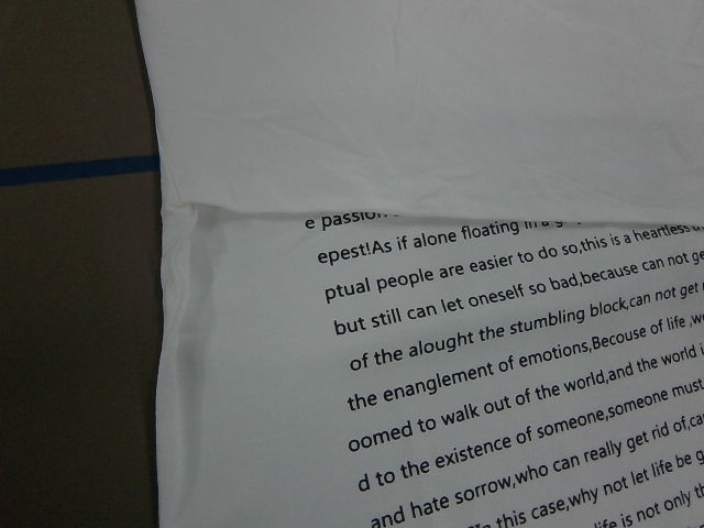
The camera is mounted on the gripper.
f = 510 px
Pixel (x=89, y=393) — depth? ~26.9 cm
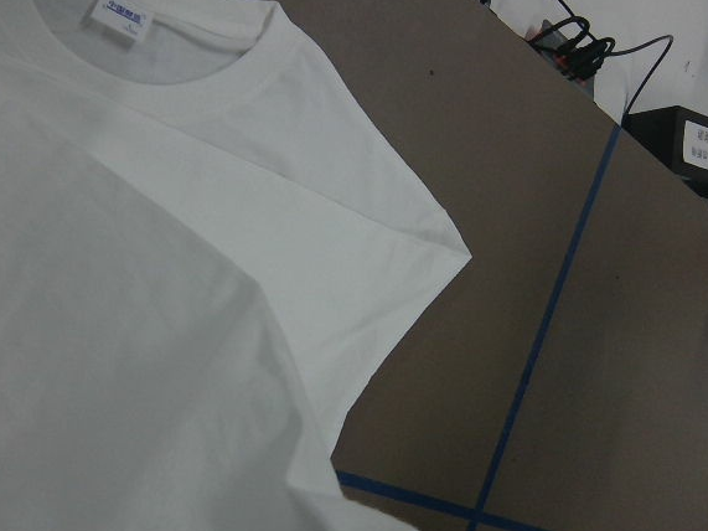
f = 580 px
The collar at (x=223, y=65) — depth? ~36.4 cm
